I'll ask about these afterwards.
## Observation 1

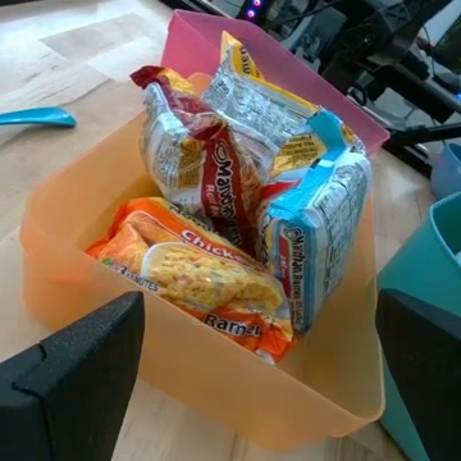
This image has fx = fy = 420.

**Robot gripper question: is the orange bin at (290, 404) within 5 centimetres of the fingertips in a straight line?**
No

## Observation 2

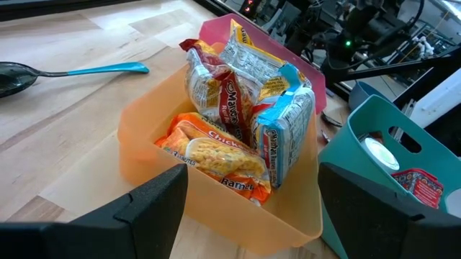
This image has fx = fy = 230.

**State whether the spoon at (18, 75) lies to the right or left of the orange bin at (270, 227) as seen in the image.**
Left

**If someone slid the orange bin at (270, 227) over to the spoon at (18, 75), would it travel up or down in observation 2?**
Up

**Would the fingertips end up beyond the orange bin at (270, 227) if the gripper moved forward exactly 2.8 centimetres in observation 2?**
No

